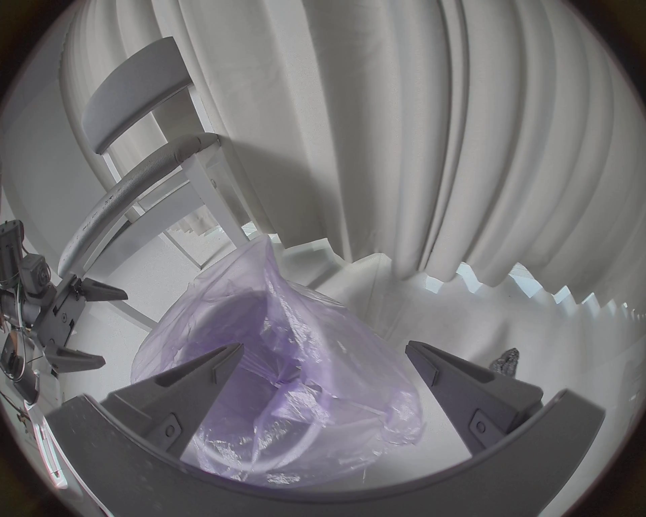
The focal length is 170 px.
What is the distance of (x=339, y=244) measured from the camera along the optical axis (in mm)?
489

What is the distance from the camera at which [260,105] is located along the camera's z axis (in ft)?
0.90

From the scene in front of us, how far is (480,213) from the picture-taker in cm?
23.9

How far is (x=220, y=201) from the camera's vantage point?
0.23 metres

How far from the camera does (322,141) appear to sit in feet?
0.91

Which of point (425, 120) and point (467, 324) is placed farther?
point (467, 324)

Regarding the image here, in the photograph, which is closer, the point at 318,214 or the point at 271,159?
the point at 271,159

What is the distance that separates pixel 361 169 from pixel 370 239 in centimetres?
20.5

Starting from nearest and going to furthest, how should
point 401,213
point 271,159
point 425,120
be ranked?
point 425,120 → point 401,213 → point 271,159

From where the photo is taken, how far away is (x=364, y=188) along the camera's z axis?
34.0 cm

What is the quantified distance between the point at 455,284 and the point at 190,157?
0.64 meters

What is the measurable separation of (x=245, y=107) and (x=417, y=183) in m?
0.37

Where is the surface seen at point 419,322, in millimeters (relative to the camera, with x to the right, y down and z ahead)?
(240, 159, 386)

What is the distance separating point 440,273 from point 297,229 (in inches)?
17.20

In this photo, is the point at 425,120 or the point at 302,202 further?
the point at 302,202

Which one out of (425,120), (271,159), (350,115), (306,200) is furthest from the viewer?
(306,200)

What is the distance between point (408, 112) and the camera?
0.575ft

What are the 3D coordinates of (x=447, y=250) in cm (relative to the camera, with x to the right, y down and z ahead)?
(27.4, -1.9, 33.4)

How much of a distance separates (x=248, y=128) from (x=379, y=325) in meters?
0.55

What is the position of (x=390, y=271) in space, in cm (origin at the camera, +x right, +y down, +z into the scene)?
(20.2, 3.7, 50.0)

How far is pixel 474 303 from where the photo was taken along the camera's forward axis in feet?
1.22

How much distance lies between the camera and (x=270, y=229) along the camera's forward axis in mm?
588

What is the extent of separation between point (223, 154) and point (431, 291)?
70.1 cm
